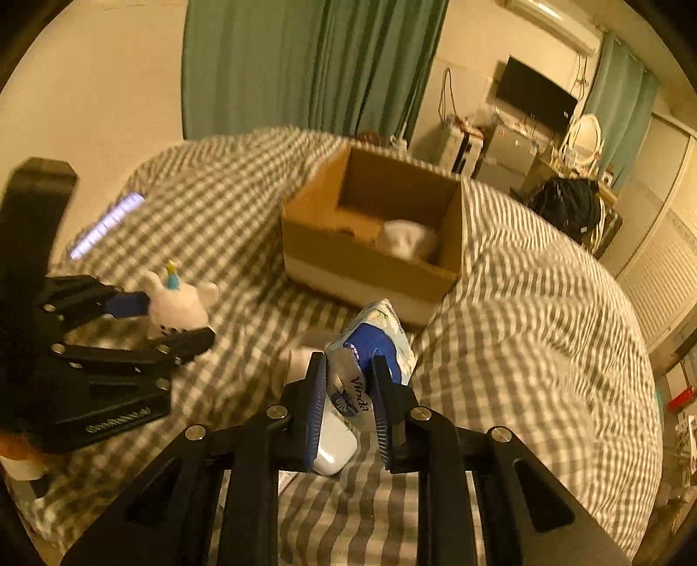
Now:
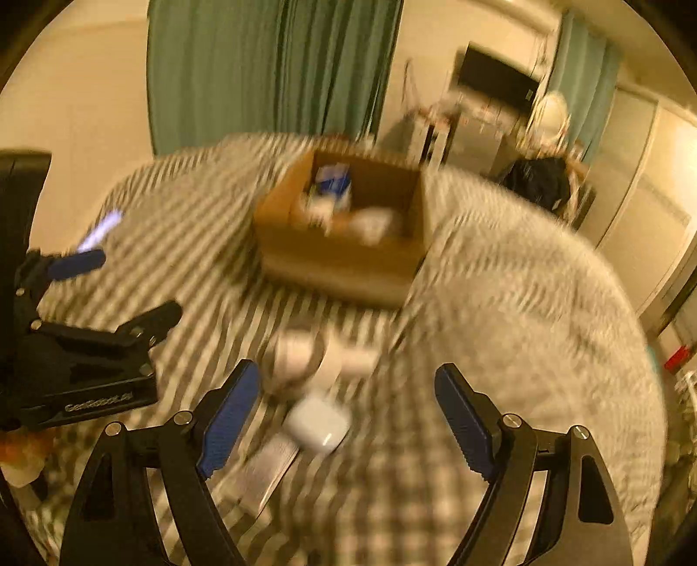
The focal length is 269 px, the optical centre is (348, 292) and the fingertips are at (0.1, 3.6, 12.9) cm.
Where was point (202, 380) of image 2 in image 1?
[207, 386]
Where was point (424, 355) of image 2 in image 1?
[442, 385]
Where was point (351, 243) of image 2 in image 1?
[380, 252]
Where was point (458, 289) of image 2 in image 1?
[484, 314]
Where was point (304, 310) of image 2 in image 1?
[323, 320]
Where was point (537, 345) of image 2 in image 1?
[557, 382]
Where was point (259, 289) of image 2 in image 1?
[278, 292]
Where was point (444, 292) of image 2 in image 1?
[469, 316]
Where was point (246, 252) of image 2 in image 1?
[268, 252]
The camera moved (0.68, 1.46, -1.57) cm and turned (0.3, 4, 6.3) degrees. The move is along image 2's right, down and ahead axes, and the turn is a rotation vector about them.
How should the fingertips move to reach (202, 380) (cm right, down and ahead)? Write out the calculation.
Same point in image 1: (207, 386)
Lens distortion: too large to triangulate
Estimated depth ≈ 22.1 cm
Right of the camera ≈ -14.0 cm
Down from the camera ≈ 8.5 cm
From the fingertips = (right, down, depth) - fingertips = (-14.0, 8.5, 22.1) - (0.1, 3.6, 12.9) = (-14.1, 4.9, 9.2) cm
Is that point where the fingertips would close? no
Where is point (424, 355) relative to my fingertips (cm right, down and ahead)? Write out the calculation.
Same point in image 1: (442, 385)
Lens distortion: too large to triangulate
Estimated depth ≈ 23.8 cm
Right of the camera ≈ 7.0 cm
Down from the camera ≈ 5.9 cm
From the fingertips = (right, down, depth) - fingertips = (7.0, 5.9, 23.8) - (0.1, 3.6, 12.9) = (6.9, 2.3, 10.9) cm
Is that point where the fingertips would close? no
